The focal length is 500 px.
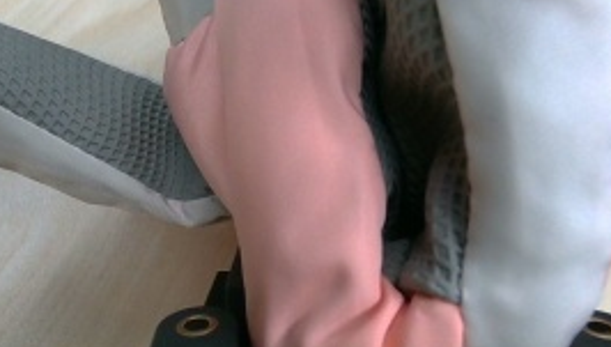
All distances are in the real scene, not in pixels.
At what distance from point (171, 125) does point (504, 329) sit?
0.062 meters

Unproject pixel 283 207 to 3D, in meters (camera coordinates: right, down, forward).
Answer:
(-0.003, 0.004, 0.062)

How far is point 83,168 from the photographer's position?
8.2 cm

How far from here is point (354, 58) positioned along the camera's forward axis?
6.4 centimetres

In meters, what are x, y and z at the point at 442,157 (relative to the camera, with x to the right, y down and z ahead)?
(0.018, -0.002, 0.066)

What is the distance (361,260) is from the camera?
0.202 ft

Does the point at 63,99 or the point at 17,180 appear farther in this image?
the point at 17,180

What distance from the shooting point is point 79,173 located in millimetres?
83

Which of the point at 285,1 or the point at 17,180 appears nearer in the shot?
the point at 285,1

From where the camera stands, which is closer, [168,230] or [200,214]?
[200,214]

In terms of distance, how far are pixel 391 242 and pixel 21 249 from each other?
11.7 centimetres

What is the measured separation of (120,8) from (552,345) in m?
0.186

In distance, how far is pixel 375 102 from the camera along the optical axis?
7.2 centimetres

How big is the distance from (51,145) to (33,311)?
0.076 meters

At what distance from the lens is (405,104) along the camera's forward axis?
6.8cm

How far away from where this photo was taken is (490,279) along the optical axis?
6.0 centimetres

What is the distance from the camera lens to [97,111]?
8.6 centimetres

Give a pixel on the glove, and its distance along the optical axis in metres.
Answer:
(354, 283), 0.062 metres
